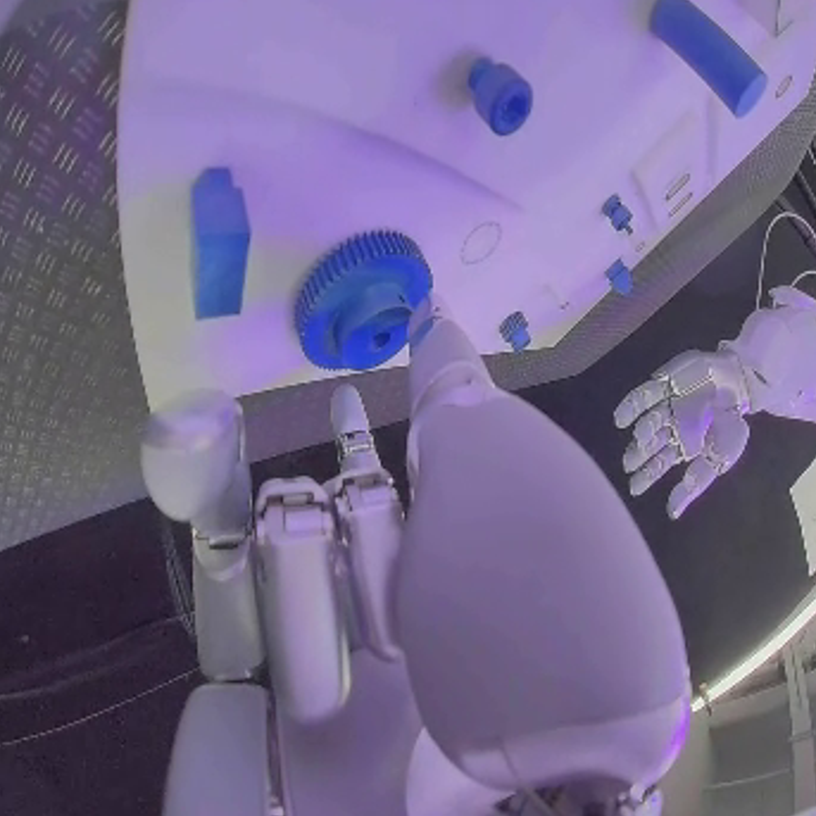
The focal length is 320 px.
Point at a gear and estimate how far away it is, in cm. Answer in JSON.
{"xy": [367, 300], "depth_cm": 11.5}
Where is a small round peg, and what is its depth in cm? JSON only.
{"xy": [500, 93], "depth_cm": 5.7}
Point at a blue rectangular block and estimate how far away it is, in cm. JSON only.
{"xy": [222, 236], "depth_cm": 5.3}
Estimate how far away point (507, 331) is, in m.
0.241
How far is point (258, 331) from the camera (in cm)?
11.6
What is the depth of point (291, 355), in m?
0.141
